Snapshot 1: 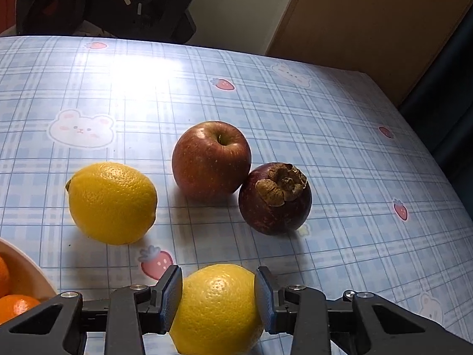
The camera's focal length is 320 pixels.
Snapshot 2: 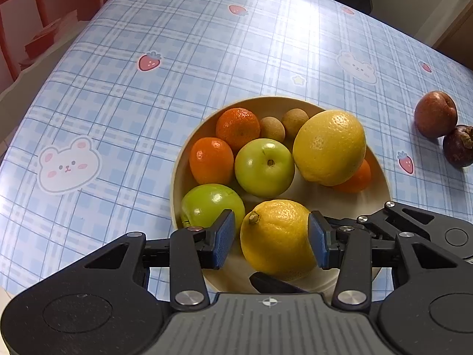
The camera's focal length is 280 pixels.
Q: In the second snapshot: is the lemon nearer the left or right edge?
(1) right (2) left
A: 1
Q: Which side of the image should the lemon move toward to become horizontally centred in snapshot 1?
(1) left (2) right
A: 2
